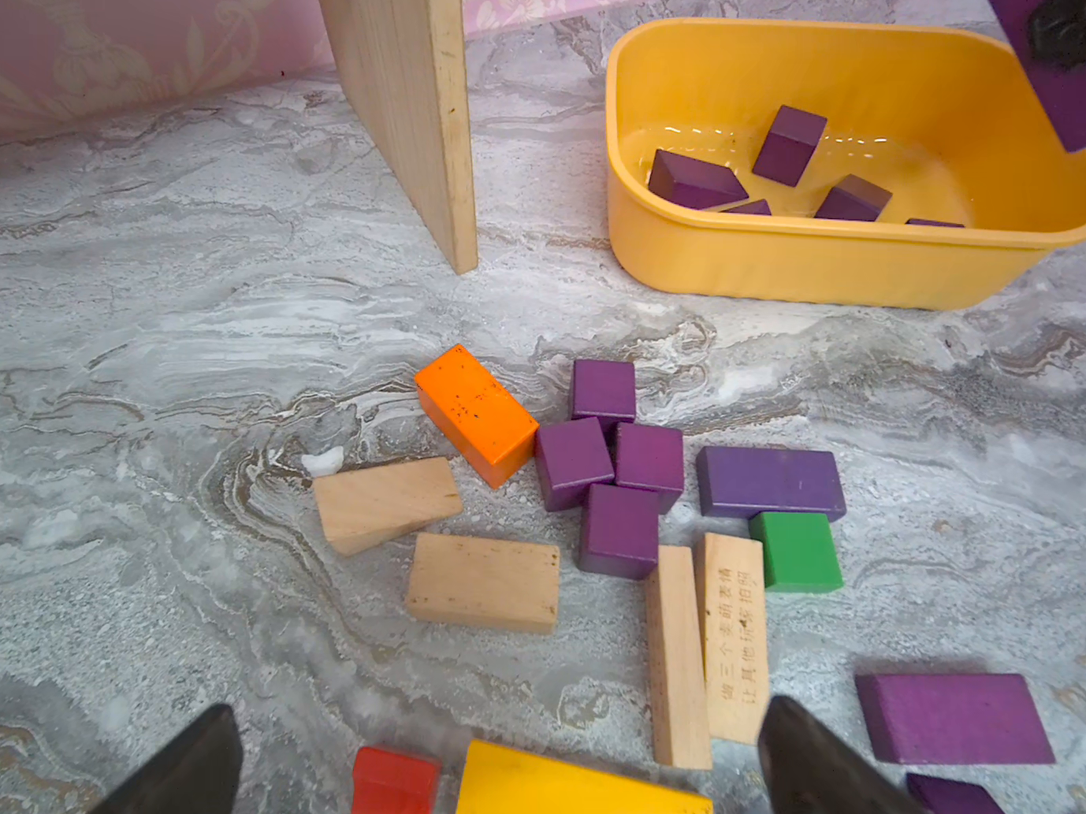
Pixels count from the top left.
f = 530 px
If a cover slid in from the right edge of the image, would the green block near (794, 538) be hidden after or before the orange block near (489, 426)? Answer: before
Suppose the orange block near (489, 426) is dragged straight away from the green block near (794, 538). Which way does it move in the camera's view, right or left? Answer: left
